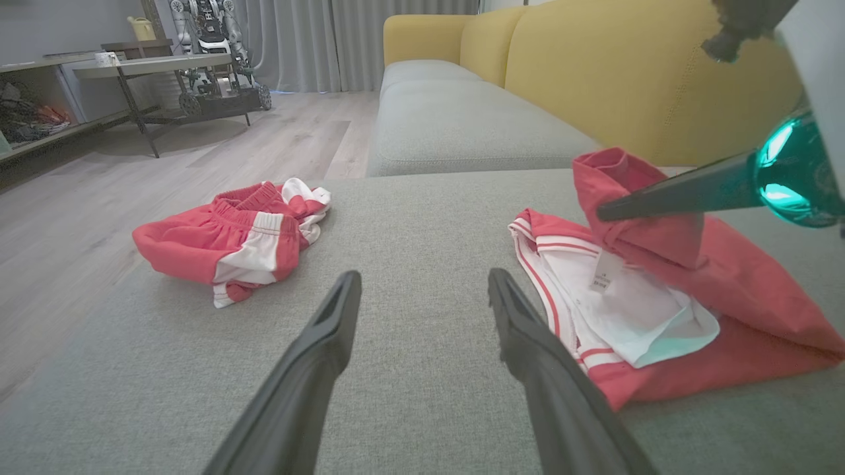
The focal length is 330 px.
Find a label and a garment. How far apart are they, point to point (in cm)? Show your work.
Label: pixel (608, 262), depth ≈ 23.6 cm
Garment: pixel (227, 246), depth ≈ 25.9 cm
Difference in the image plane ≈ 29.4 cm
Depth difference = 25.9 − 23.6 = 2.3 cm
Total distance = √(difference in the image plane² + depth difference²) = √(29.4² + 2.3²) = 29.5 cm
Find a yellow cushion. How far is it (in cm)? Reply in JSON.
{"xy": [488, 30], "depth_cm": 172.1}
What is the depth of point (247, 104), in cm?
248.8
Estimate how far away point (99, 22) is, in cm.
208.1
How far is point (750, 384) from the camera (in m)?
0.209
